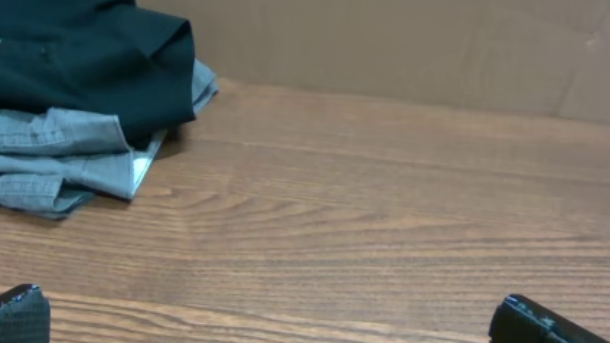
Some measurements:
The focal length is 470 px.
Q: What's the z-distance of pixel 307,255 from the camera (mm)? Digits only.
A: 350
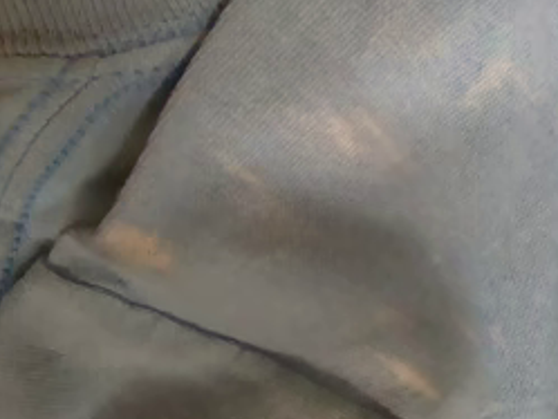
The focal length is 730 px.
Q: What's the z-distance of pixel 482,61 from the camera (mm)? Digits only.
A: 124
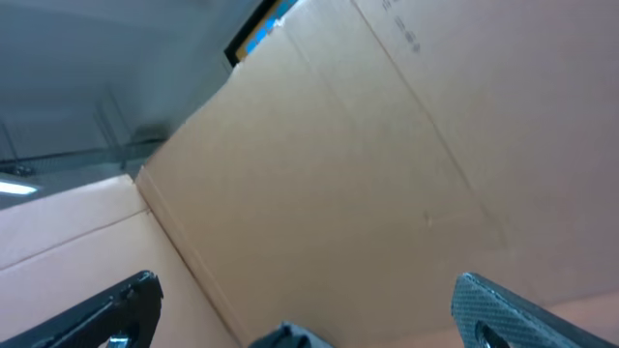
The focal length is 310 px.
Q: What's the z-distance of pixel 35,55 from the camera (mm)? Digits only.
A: 1700
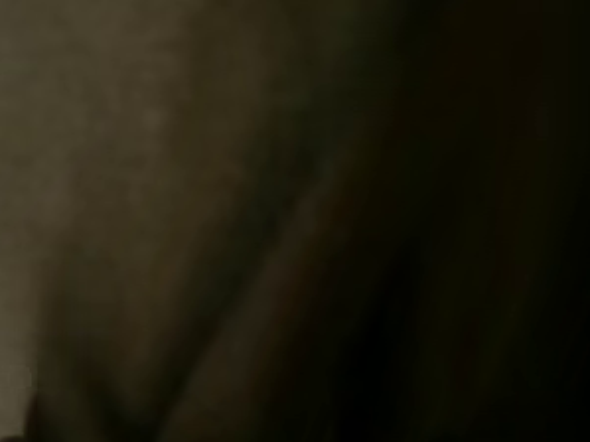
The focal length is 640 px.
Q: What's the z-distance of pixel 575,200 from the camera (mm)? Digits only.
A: 82
